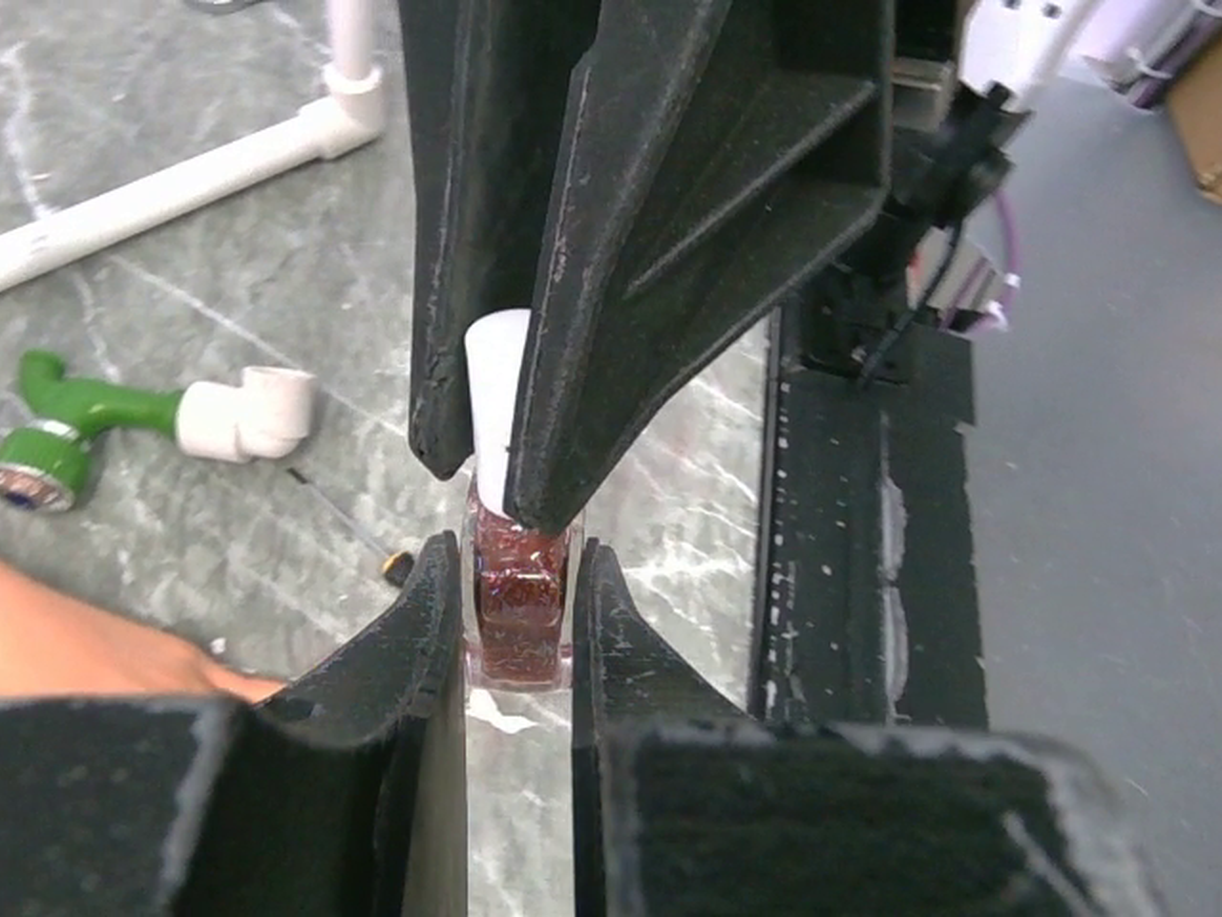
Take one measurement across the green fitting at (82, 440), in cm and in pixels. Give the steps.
Physical span: about 6.5 cm
Edge pixels: (62, 509), (100, 382)
Span in the image = sqrt((100 - 62)^2 + (509 - 382)^2) = 133 px
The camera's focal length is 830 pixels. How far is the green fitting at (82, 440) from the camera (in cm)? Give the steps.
Distance = focal length * physical span / span in the image = 830 * 6.5 / 133 = 40.6 cm
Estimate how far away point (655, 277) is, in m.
0.12
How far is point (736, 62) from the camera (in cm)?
11.2
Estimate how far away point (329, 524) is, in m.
0.42
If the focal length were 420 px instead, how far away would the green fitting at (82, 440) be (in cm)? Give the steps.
Distance = focal length * physical span / span in the image = 420 * 6.5 / 133 = 20.5 cm
